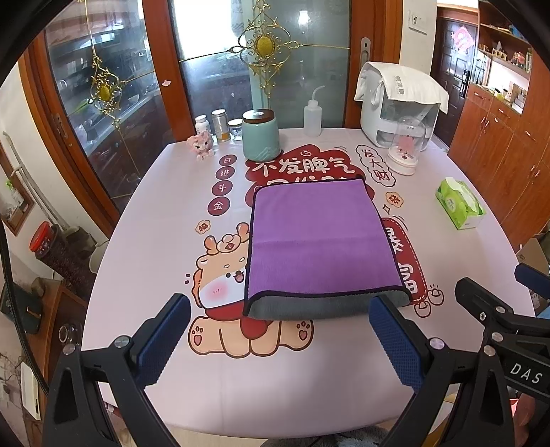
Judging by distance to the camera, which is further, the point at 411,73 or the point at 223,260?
the point at 411,73

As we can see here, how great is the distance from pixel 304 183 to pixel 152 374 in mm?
521

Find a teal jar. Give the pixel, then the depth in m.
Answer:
(262, 136), 0.559 m

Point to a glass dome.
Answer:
(406, 147)

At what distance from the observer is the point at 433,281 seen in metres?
0.346

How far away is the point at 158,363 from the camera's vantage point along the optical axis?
0.068m

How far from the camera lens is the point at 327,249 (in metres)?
0.411

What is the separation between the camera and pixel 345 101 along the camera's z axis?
730mm

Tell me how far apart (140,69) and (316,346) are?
1.032 meters

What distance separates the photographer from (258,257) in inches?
16.09

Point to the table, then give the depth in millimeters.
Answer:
(279, 392), 253 millimeters

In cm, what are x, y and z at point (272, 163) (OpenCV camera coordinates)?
(-0.7, -17.5, 62.0)

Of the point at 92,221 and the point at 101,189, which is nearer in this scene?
the point at 101,189

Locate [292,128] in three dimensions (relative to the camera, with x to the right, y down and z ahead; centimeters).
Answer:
(6.5, -35.8, 77.2)

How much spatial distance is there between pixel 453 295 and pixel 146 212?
2.513ft

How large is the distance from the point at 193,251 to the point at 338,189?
1.204ft

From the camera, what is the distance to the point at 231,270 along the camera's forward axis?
398mm

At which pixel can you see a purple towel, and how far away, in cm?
[314,239], 42.8 cm

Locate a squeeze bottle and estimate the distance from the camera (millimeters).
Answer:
(311,118), 677 millimeters

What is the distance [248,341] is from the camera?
0.310 metres

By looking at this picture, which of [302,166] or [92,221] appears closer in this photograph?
[302,166]

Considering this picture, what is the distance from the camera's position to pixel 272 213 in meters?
0.479

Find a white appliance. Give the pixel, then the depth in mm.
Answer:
(396, 108), 551 mm
